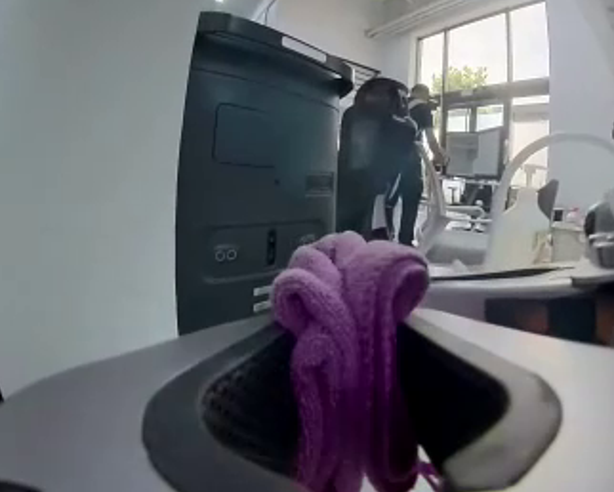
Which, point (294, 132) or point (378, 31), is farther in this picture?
point (378, 31)

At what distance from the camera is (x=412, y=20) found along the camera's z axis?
4742 millimetres

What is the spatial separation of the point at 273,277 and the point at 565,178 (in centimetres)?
494.8

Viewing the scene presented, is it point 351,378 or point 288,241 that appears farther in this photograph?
point 288,241

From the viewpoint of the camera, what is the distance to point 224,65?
1.619ft

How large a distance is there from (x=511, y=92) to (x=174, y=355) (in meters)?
5.92

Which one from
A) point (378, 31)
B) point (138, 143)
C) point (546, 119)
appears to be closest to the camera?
point (138, 143)

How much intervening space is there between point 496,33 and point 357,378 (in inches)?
250.35

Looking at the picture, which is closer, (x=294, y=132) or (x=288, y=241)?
(x=294, y=132)

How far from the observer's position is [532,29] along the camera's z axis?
10.173 feet

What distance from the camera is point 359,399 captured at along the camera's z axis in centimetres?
9.7

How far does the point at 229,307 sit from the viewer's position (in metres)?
0.66

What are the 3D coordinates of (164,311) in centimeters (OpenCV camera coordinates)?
(-14.7, 7.3, 29.7)

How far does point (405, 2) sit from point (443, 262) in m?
6.61

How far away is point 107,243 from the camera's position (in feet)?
0.83

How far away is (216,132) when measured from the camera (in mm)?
532

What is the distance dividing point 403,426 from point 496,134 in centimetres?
259.9

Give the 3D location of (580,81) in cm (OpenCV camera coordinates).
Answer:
(406.9, -220.7, 266.5)

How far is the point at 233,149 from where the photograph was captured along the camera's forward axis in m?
0.56

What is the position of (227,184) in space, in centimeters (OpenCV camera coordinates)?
(-16.5, -12.3, 57.9)

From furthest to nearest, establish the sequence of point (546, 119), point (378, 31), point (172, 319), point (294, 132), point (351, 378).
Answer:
point (378, 31) > point (546, 119) > point (294, 132) > point (172, 319) > point (351, 378)

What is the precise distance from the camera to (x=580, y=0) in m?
2.09

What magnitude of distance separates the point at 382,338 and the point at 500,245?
464 millimetres
